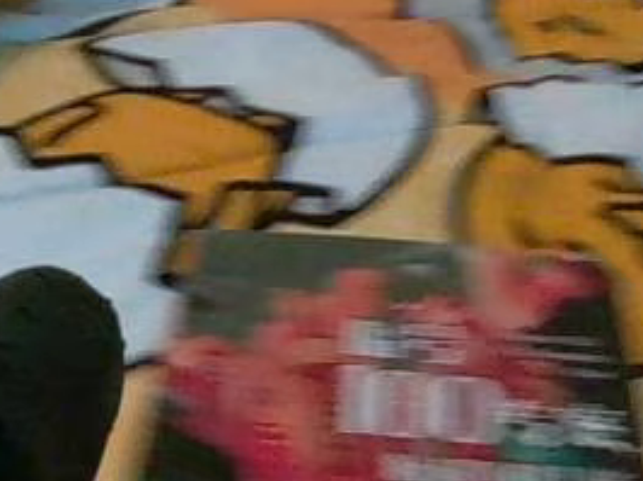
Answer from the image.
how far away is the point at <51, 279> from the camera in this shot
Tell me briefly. 9.7 cm or so.
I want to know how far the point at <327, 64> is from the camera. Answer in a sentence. That's 41.3 cm.
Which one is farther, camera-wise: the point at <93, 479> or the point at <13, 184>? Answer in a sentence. The point at <13, 184> is deeper.
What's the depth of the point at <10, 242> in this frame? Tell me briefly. Maybe 31.5 cm.
